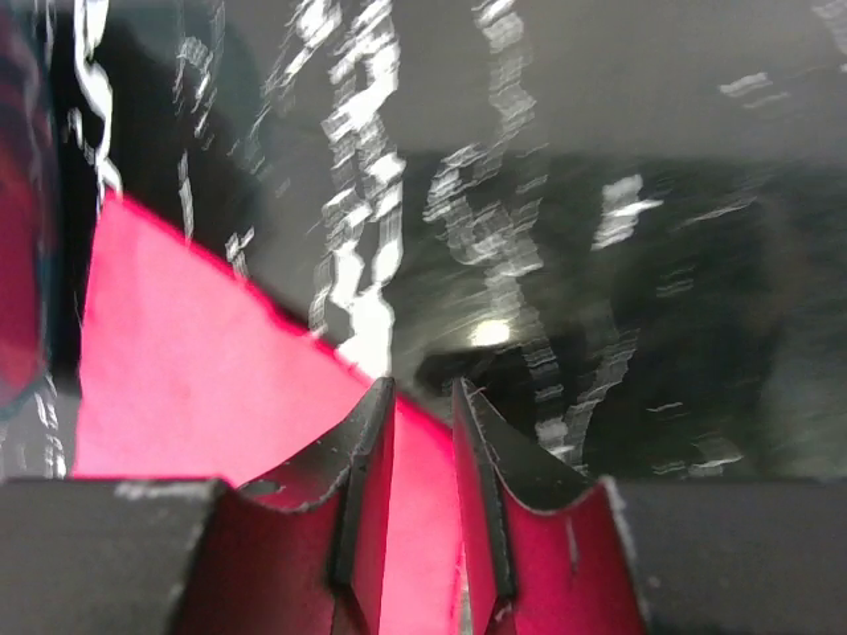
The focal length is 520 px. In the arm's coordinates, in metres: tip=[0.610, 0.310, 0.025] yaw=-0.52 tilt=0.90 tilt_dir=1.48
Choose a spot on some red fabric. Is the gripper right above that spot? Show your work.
Red fabric: pixel (204, 384)
Where the gripper would land: (435, 385)
Gap right in the image ≈ -0.102 m
Gap up in the image ≈ -0.008 m
Image right, in the arm's axes = (cos(yaw), sin(yaw)) = (cos(-0.52), sin(-0.52)) = (0.868, -0.497)
Image up, in the arm's axes = (-sin(yaw), cos(yaw)) = (0.497, 0.868)
Move = gap right × image right + gap up × image up = -0.102 × (0.868, -0.497) + (-0.008) × (0.497, 0.868) = (-0.093, 0.044) m
New position = tip + move = (0.610, 0.310) + (-0.093, 0.044) = (0.517, 0.354) m
Distance to move = √((-0.093)² + 0.044²) = 0.103 m
Lined up (within 0.02 m)? 0.103 ≥ 0.02, so no
